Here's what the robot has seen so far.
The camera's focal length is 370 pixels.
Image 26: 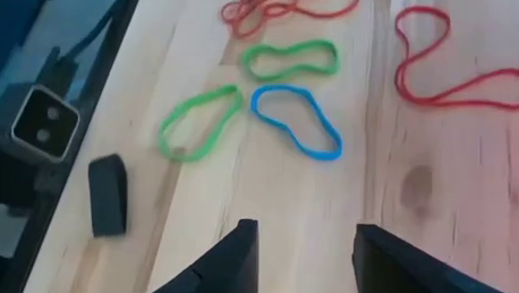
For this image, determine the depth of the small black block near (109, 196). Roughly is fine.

25 centimeters

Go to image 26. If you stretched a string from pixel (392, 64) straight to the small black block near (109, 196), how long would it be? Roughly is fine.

21 centimeters

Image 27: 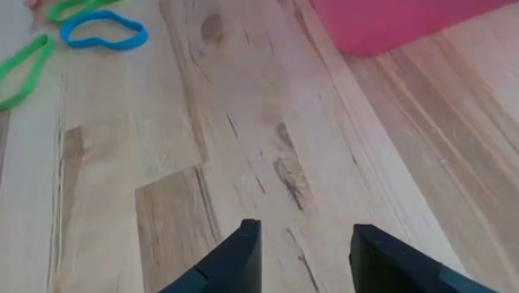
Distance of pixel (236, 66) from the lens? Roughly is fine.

23 centimeters

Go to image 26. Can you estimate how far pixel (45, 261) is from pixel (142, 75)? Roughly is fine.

16 centimeters

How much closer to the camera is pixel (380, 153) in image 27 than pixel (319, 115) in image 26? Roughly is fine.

7 centimeters

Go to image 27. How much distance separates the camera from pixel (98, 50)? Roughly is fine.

28 centimeters

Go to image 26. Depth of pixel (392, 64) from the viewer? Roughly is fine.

25 centimeters

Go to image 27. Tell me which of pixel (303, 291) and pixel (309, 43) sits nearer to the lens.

pixel (303, 291)

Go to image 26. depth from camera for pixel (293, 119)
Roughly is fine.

25 centimeters

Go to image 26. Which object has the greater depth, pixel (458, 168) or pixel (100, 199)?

pixel (100, 199)

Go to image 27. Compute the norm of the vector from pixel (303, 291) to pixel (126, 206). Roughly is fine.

10 centimeters

